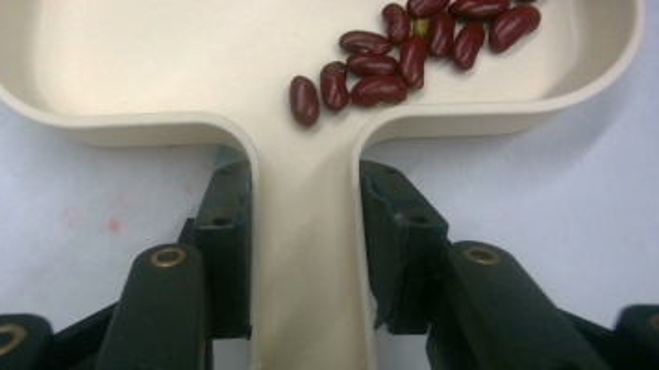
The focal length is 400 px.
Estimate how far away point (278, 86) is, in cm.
10.7
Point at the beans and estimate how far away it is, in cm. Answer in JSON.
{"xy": [410, 47], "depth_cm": 10.2}
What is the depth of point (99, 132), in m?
0.092
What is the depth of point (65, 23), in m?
0.114
